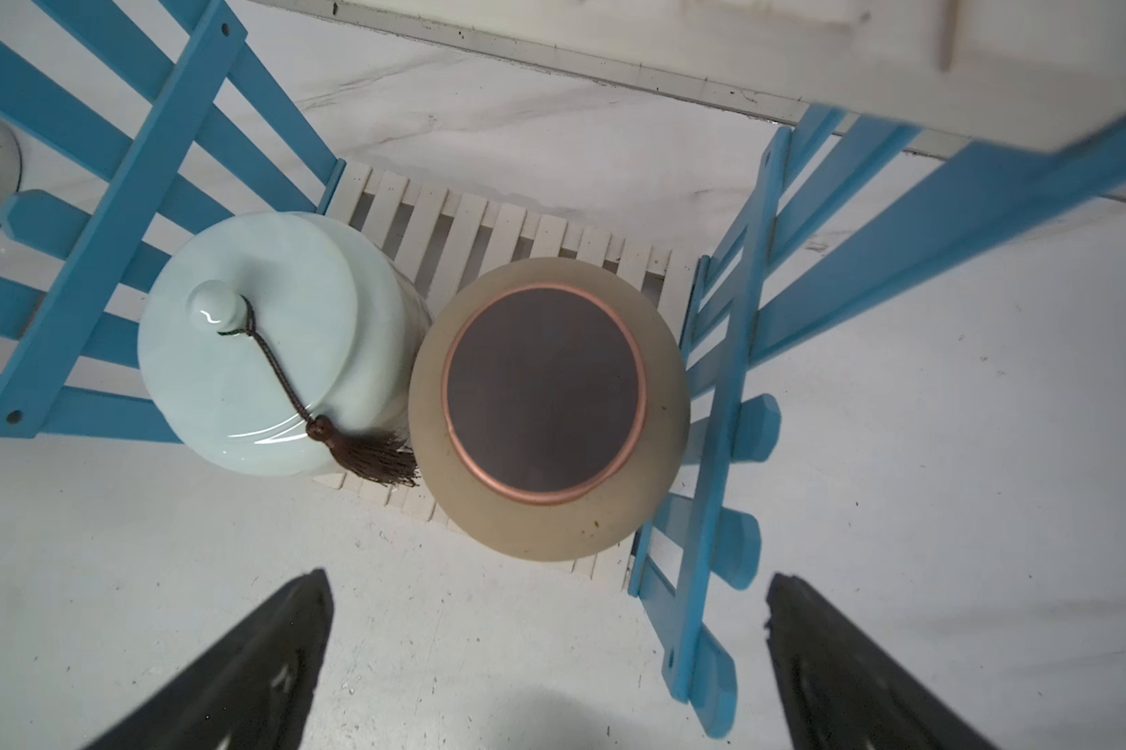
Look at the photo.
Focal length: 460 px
The true width of the lid @ (265, 258) is 9 cm.
In camera coordinates, the lid @ (265, 258) has a depth of 20 cm.
